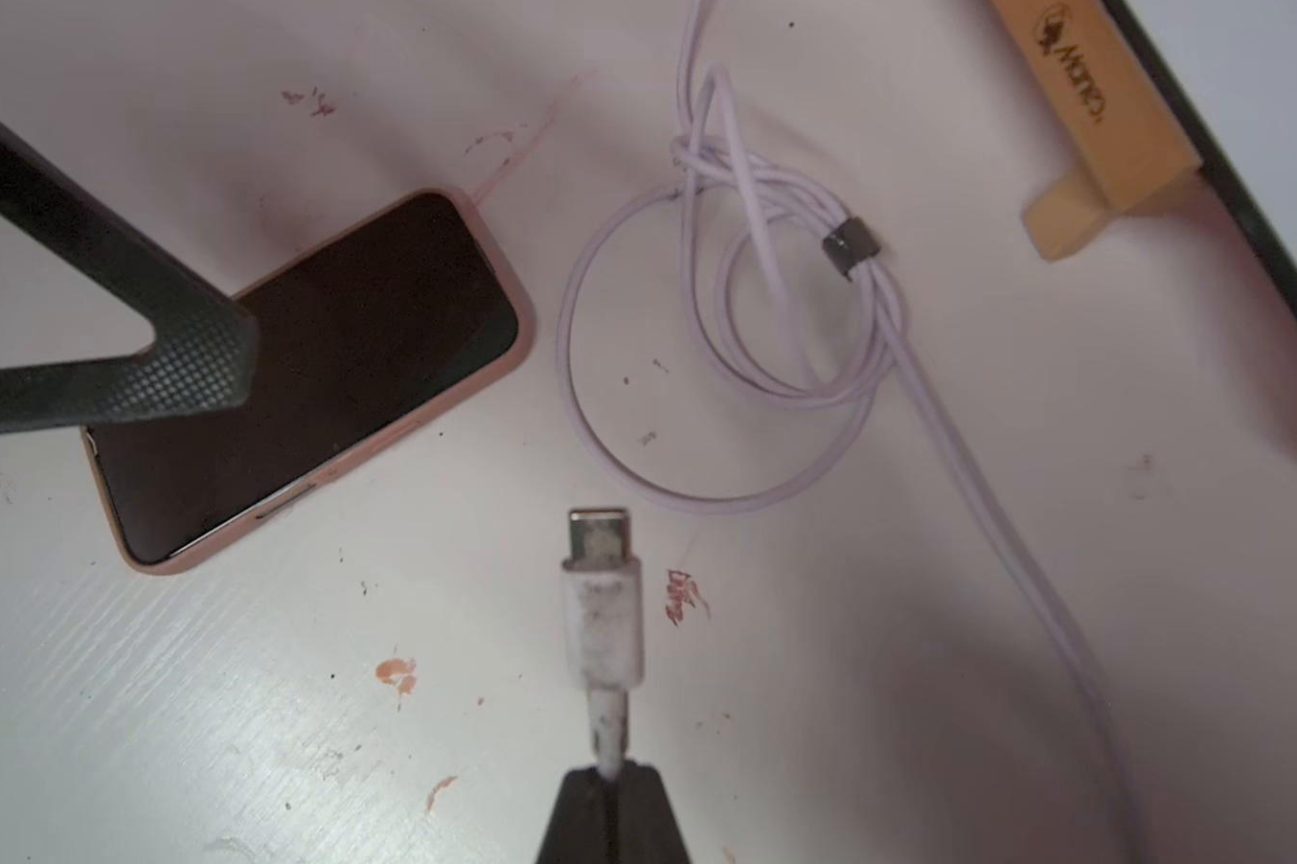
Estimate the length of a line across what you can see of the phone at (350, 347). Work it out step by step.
True span ≈ 15.3 cm
Edge pixels: (103, 499), (496, 258)
Apparent span = √((496 - 103)² + (499 - 258)²) = 461 px
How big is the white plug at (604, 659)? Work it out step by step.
True span ≈ 3.6 cm
Edge pixels: (598, 510), (610, 779)
Apparent span = √((610 - 598)² + (779 - 510)²) = 269 px
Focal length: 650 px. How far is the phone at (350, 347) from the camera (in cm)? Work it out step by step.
Distance = focal length × true span / apparent span = 650 × 15.3 / 461 = 21.6 cm
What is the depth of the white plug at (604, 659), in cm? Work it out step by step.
Distance = focal length × true span / apparent span = 650 × 3.6 / 269 = 8.7 cm
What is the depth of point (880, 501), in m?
0.211
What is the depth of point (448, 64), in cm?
26.8
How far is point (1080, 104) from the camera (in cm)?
18.6
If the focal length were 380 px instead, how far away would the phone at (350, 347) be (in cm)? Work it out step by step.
Distance = focal length × true span / apparent span = 380 × 15.3 / 461 = 12.6 cm
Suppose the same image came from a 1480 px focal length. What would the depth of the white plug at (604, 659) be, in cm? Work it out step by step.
Distance = focal length × true span / apparent span = 1480 × 3.6 / 269 = 19.8 cm
